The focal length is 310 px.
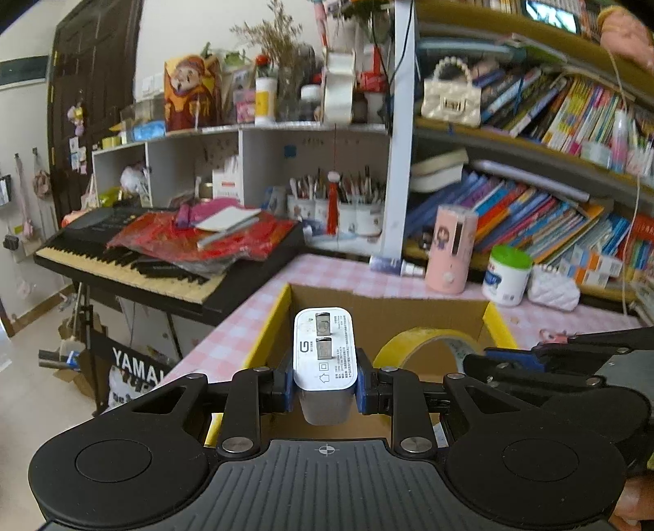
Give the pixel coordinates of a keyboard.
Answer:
(119, 268)

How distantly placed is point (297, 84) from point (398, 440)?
0.836 m

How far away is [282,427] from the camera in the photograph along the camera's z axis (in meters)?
0.292

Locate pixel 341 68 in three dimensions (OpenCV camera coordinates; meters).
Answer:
(0.023, -0.405, 0.475)

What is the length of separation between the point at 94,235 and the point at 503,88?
115.5 centimetres

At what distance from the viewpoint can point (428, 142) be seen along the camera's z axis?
64.5 cm

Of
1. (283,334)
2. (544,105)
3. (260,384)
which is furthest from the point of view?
(544,105)

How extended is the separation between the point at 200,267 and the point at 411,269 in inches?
16.22

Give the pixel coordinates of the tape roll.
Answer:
(425, 341)

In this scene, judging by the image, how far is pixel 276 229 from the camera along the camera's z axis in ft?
2.151

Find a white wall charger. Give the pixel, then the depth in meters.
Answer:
(325, 347), 0.125 meters

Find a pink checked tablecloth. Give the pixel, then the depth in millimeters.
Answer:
(327,269), 647 millimeters

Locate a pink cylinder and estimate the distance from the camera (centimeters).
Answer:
(452,249), 52.6 centimeters

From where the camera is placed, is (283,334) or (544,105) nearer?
(283,334)

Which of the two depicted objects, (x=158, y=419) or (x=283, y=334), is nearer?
(x=158, y=419)

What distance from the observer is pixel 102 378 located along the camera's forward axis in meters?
1.008

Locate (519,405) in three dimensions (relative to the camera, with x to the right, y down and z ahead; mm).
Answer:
(54, 35, 69)

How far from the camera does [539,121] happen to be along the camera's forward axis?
0.500m

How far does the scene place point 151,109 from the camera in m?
0.823

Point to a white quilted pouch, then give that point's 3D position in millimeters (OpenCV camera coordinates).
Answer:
(554,288), at (465, 13, 504)

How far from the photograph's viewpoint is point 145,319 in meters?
1.131

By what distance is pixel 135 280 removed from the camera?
1.786 ft

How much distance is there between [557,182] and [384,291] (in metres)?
0.490
